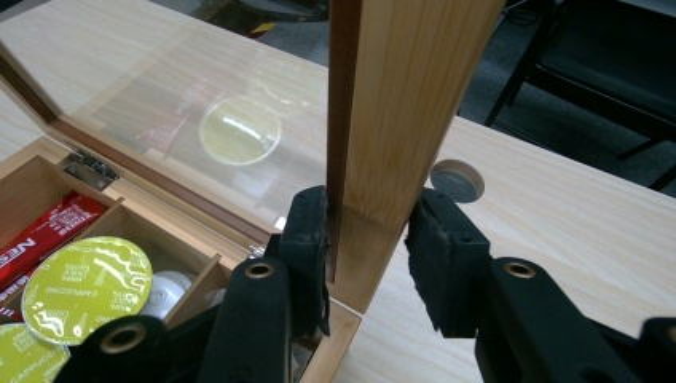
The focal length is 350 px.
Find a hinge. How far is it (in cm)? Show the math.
Position in the image: (85, 168)
Opposite edges: (85, 183), (97, 160)
Span in pixels = sqrt((97 - 85)**2 + (183 - 160)**2) = 26 px
Actual span ~ 1.5 cm
Distance = focal length * actual span / span in pixels = 350 * 1.5 / 26 = 20.2 cm
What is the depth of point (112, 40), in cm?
40.5
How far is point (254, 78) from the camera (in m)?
0.381
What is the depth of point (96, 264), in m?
0.173
